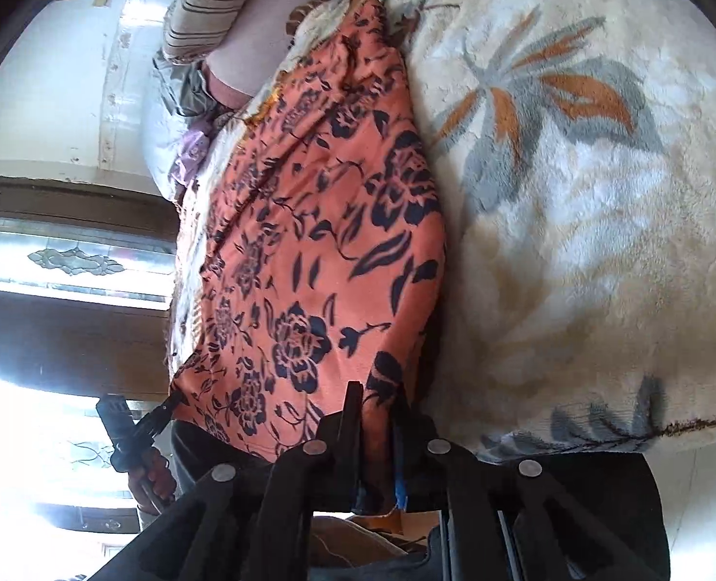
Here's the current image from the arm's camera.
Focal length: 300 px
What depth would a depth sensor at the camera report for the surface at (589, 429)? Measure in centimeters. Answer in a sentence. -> In this image, the depth of the surface at (589, 429) is roughly 8.0 centimeters.
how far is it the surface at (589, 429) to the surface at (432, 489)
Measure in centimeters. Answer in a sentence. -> The distance separating the surface at (589, 429) and the surface at (432, 489) is roughly 7.5 centimeters.
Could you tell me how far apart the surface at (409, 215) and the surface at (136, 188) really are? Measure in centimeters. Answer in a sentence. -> Going straight from the surface at (409, 215) to the surface at (136, 188) covers 163.1 centimeters.
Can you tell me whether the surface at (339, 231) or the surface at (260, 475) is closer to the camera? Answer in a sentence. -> Between the surface at (339, 231) and the surface at (260, 475), the one more in the foreground is the surface at (260, 475).
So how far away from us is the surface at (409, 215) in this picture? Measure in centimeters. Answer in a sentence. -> The distance between the lens and the surface at (409, 215) is 15.2 centimeters.
